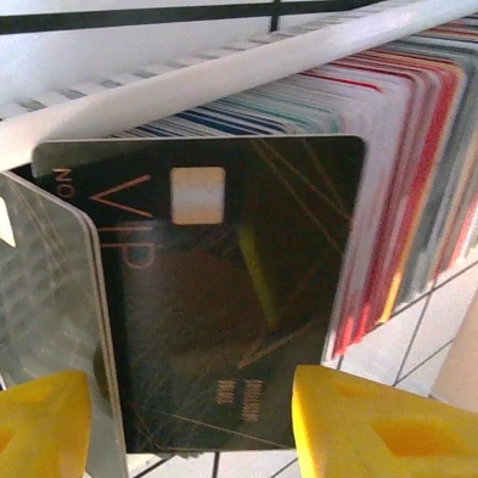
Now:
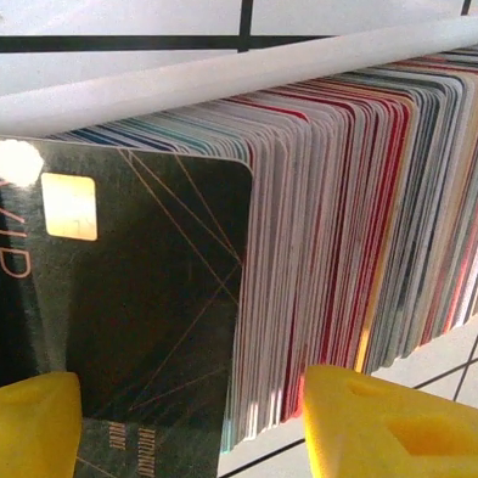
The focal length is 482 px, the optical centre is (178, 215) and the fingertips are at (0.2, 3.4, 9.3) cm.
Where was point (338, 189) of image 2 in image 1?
[397, 151]
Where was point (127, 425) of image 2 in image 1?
[236, 381]
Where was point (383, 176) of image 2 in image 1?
[430, 138]
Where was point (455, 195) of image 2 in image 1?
[474, 149]
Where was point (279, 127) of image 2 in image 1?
[361, 100]
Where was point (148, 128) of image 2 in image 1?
[247, 105]
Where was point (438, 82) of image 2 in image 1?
[472, 48]
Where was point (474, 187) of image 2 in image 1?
out of view
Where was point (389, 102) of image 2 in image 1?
[440, 70]
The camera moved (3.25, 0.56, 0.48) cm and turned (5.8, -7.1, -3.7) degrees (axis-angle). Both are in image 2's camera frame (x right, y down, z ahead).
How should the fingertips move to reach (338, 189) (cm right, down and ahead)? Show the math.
Same point in image 1: (397, 151)
Lens distortion: small
Without the rotation = (397, 151) rotated by (-5.8, 7.1, 3.7) degrees = (474, 215)
Parallax in x = 474 − 338 = 136 px
Pixels from centre = 474 − 178 = 296 px
Depth = (focal length × move right − pixels from centre × move ahead) / parallax = (482 × 3.25 − 296 × 0.48) / 136 = (1566.5 − 142.08) / 136 = 1424.42 / 136 = 10.5 cm
Right of the camera = (x − centre x) × depth / focal length = (338 − 178) × 10.5 / 482 = 3.5 cm
Down from the camera = (y − centre y) × depth / focal length = (189 − 215) × 10.5 / 482 = -0.6 cm
Offset = (right, down, depth) − fingertips = (3.5, -0.6, 10.5) − (0.2, 3.4, 9.3) = (3.3, -4.0, 1.2) cm
Would the fingertips close on that exact spot? no
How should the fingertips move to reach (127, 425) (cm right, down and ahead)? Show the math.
Same point in image 1: (236, 381)
Lens distortion: small
Without the rotation = (236, 381) rotated by (-5.8, 7.1, 3.7) degrees = (288, 448)
Parallax in x = 288 − 127 = 161 px
Pixels from centre = 288 − 178 = 110 px
Depth = (focal length × move right − pixels from centre × move ahead) / parallax = (482 × 3.25 − 110 × 0.48) / 161 = (1566.5 − 52.8) / 161 = 1513.7 / 161 = 9.4 cm
Right of the camera = (x − centre x) × depth / focal length = (127 − 178) × 9.4 / 482 = -1.0 cm
Down from the camera = (y − centre y) × depth / focal length = (425 − 215) × 9.4 / 482 = 4.1 cm
Offset = (right, down, depth) − fingertips = (-1.0, 4.1, 9.4) − (0.2, 3.4, 9.3) = (-1.2, 0.7, 0.1) cm
Would the fingertips close on that exact spot? yes
